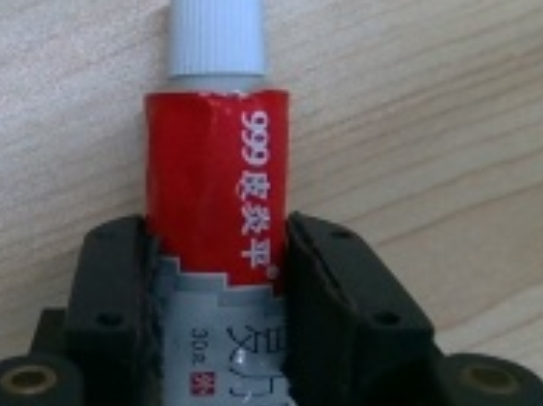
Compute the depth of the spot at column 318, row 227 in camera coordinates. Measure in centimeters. roughly 9.6 cm
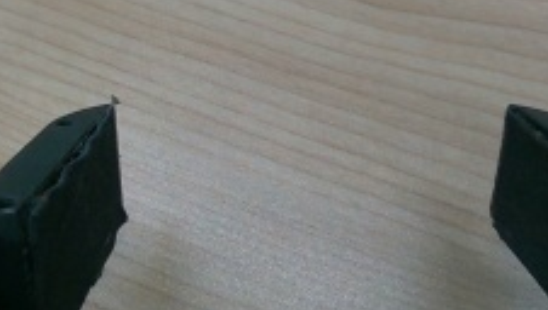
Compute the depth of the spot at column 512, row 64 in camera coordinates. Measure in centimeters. roughly 14.1 cm
